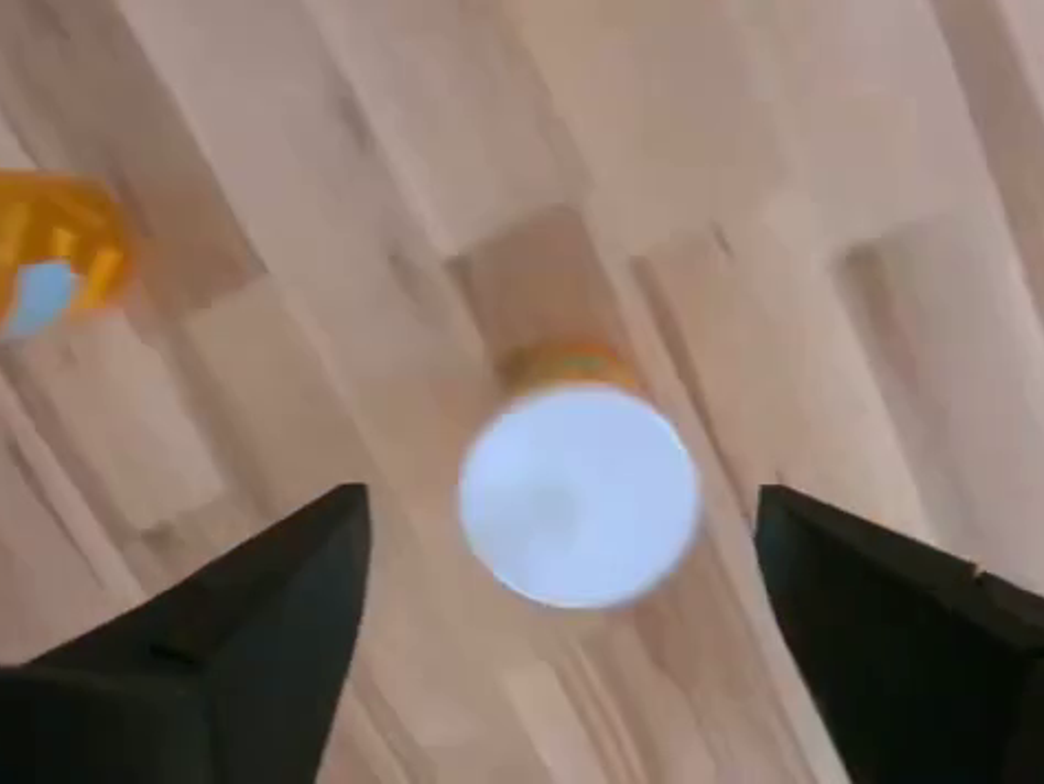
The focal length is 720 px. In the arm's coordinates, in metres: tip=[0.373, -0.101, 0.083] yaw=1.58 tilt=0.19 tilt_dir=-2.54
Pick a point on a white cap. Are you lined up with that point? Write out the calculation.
White cap: at (575, 496)
Going straight down, the gripper lands at: (576, 463)
Offset right in the image ≈ 0.000 m
Offset up in the image ≈ -0.007 m
Image right, in the arm's axes = (cos(yaw), sin(yaw)) = (cos(1.58), sin(1.58)) = (-0.009, 1.000)
Image up, in the arm's axes = (-sin(yaw), cos(yaw)) = (-1.000, -0.009)
Move = offset right × image right + offset up × image up = 0.000 × (-0.009, 1.000) + (-0.007) × (-1.000, -0.009) = (0.007, 0.000) m
New position = tip + move = (0.373, -0.101) + (0.007, 0.000) = (0.380, -0.101) m
Distance to move = √(0.007² + 0.000²) = 0.007 m
Lined up (within 0.02 m)? 0.007 < 0.02, so yes
